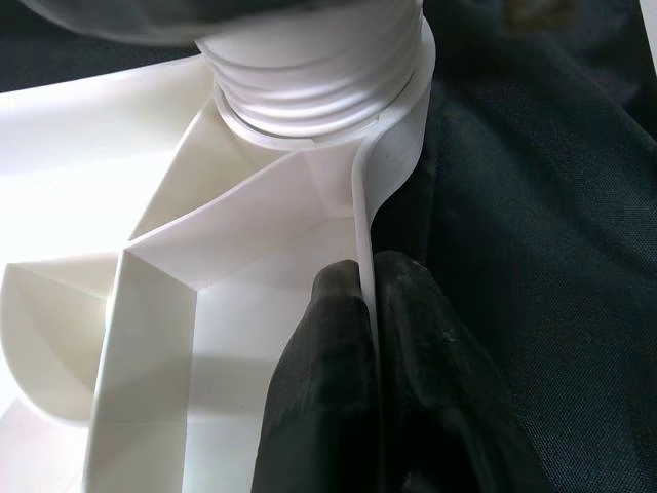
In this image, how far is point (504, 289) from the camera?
11.6 cm

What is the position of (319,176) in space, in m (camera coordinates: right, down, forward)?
(-0.003, -0.018, 0.108)

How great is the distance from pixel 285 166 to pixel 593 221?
0.088m

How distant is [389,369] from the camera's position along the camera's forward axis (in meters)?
0.063

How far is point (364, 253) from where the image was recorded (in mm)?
84

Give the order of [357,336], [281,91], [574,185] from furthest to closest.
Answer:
[574,185] > [281,91] > [357,336]

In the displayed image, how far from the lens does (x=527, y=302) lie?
0.113 meters

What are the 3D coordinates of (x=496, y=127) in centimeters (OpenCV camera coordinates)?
(5.3, -3.8, 13.6)

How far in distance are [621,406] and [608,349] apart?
13 millimetres

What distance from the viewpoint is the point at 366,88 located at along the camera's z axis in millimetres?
92

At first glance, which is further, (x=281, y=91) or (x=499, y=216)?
(x=499, y=216)

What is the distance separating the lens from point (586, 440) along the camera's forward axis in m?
0.096

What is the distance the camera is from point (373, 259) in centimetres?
8.4

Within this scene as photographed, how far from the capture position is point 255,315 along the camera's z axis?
4.92 inches

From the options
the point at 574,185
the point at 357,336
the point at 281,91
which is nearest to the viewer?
the point at 357,336

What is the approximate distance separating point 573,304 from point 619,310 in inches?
0.43

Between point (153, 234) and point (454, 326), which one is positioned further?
point (153, 234)

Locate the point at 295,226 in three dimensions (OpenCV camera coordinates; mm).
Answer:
(-11, -6, 126)

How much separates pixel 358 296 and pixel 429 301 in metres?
0.012

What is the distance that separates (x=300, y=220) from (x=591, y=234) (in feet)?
0.273

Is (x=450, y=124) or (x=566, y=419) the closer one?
(x=566, y=419)

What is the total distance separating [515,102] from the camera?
5.41 inches

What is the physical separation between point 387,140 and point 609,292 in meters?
0.071
